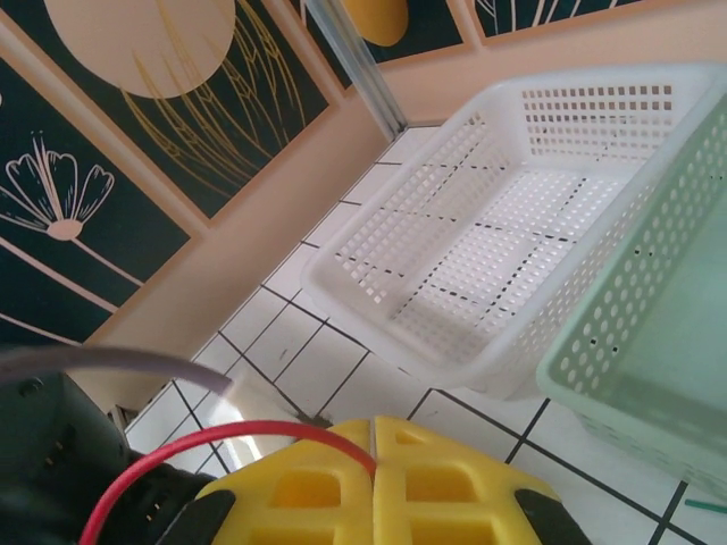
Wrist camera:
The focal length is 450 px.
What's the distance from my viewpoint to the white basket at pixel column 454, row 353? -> 0.431 m
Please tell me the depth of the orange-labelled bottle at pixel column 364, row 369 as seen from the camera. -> orange-labelled bottle not found
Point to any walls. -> column 115, row 149
